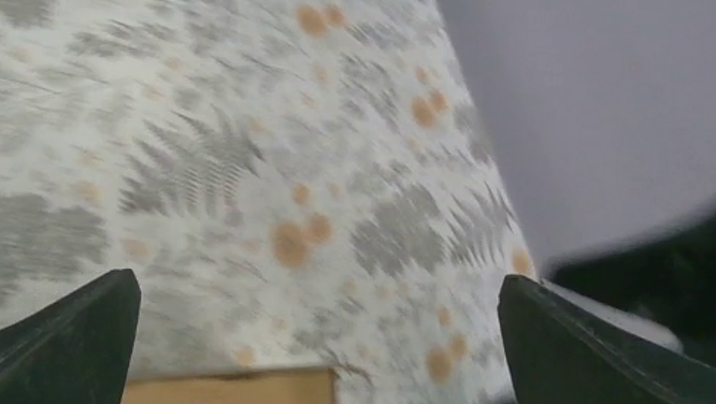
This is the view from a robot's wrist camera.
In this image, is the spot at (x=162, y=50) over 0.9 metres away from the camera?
No.
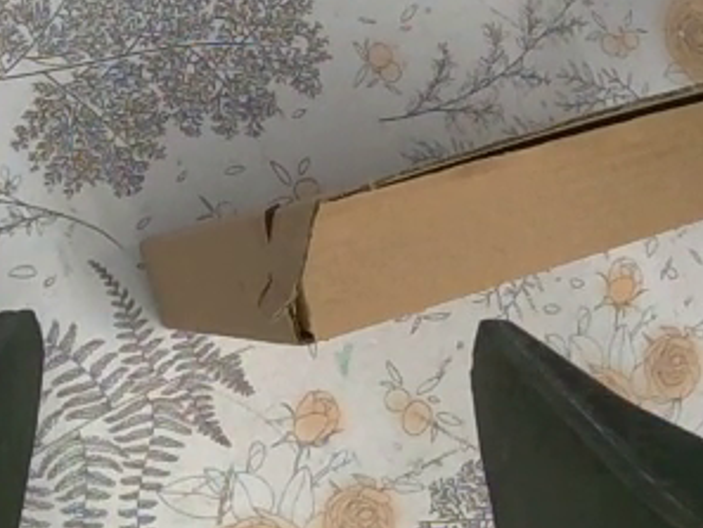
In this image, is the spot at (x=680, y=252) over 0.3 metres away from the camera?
Yes.
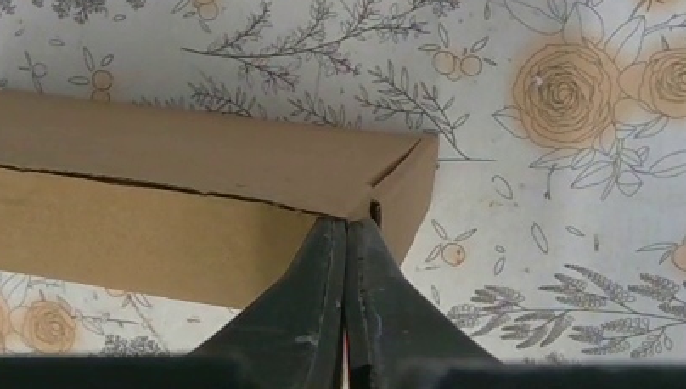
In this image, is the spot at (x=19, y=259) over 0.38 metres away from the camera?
No.
